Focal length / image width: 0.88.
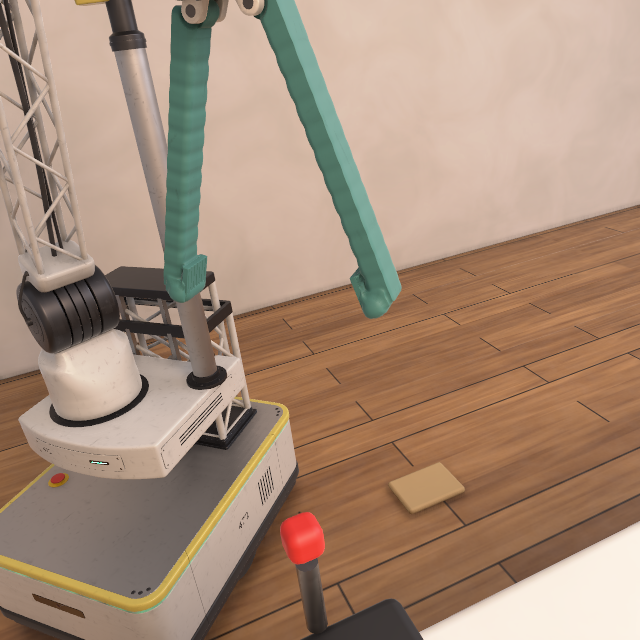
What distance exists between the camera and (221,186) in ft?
8.161

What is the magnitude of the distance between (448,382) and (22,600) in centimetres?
144.3

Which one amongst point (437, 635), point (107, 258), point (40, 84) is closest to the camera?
point (437, 635)

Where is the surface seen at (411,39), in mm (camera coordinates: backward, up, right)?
(-2570, 1272, 415)

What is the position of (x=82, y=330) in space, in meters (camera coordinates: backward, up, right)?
(-1.097, -0.020, -0.460)

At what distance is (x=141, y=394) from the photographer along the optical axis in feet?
4.003

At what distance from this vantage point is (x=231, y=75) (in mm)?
2329

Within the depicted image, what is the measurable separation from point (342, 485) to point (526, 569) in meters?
0.538

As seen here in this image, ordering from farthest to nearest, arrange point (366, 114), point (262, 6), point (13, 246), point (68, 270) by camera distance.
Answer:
point (366, 114)
point (13, 246)
point (68, 270)
point (262, 6)

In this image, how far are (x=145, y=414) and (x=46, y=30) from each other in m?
1.633

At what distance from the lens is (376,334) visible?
8.013 feet

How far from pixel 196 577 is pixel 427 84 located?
236.3 centimetres

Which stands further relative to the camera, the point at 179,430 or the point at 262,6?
the point at 179,430

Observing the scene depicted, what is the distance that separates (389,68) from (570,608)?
2517mm

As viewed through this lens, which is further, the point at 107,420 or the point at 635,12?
the point at 635,12

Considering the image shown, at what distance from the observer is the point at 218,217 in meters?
2.535

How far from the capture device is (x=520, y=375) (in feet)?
6.740

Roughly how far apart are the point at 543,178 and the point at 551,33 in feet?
2.397

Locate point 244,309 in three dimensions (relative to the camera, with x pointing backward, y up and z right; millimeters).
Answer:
(-2759, 51, -368)

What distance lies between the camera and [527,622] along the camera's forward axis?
1.578 feet

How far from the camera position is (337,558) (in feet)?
4.693

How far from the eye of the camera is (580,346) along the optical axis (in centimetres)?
218.3

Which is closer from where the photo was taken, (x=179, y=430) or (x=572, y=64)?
(x=179, y=430)
